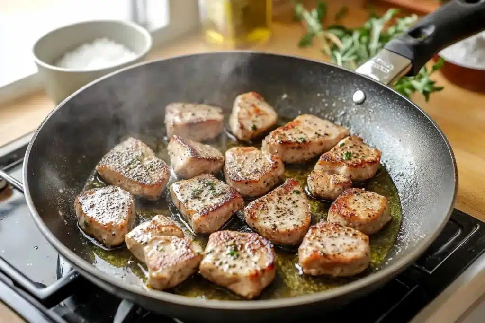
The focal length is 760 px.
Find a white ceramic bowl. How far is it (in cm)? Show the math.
Pixel: (75, 39)
Endpoints: (38, 71), (146, 30)
Size in the image = √((146 - 38)² + (71 - 30)²) = 116 px
Physical size ≈ 11.0 cm
Distance = focal length · physical size / size in the image = 760 · 11.0 / 116 = 72.1 cm
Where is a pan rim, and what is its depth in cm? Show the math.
Pixel: (252, 303)
Endpoints: (34, 219), (444, 224)
Size in the image = √((444 - 34)² + (224 - 219)²) = 410 px
Physical size ≈ 26.3 cm
Distance = focal length · physical size / size in the image = 760 · 26.3 / 410 = 48.8 cm
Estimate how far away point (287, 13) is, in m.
0.924
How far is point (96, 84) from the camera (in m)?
0.653
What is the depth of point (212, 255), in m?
0.547
